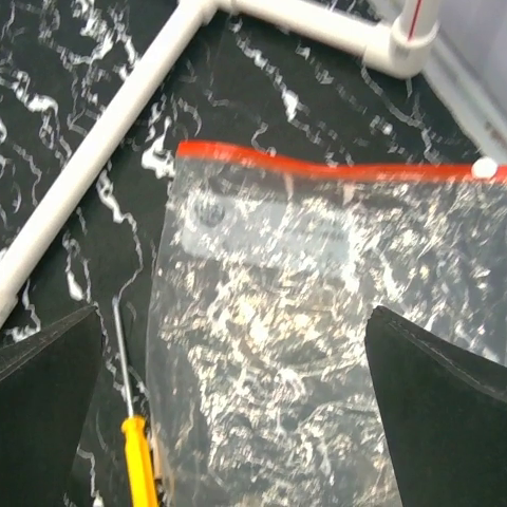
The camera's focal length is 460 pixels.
Measured from the fingertips, the small yellow-handled screwdriver is 0.224 metres away.
